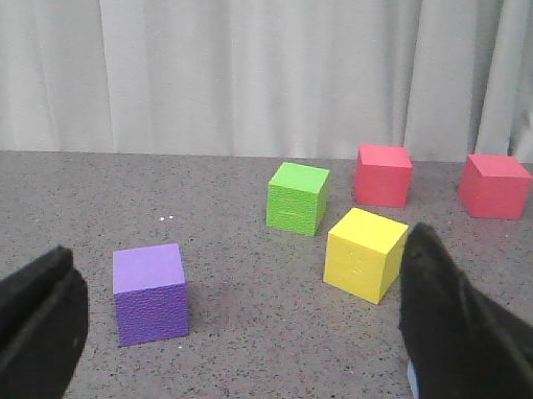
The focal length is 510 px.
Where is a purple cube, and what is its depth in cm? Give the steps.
Pixel: (148, 279)
Edges: (144, 248), (157, 340)
Span in pixels = √((157 - 144)² + (340 - 248)²) = 93 px
Real span ≈ 8.2 cm
Depth = focal length · real span / span in pixels = 510 · 8.2 / 93 = 45.0 cm
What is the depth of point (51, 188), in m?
0.691
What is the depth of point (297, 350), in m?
0.451
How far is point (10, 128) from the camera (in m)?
0.782
